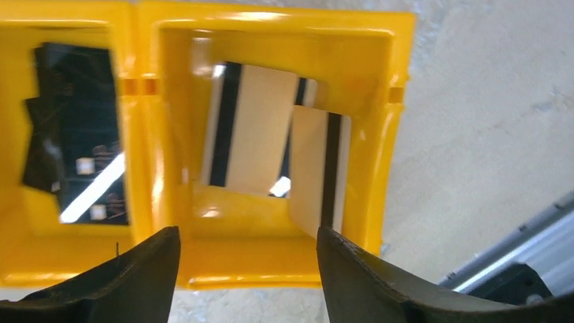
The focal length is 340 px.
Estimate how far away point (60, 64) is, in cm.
21.4
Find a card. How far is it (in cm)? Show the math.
Location: (321, 128)
Edge pixels: (313, 235), (322, 111)
Size in the image = √((322 − 313)² + (235 − 111)²) = 124 px
Physical size ≈ 8.1 cm
Distance = focal length × physical size ÷ size in the image = 340 × 8.1 ÷ 124 = 22.2 cm
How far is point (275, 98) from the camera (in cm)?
22.7
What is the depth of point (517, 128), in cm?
24.8
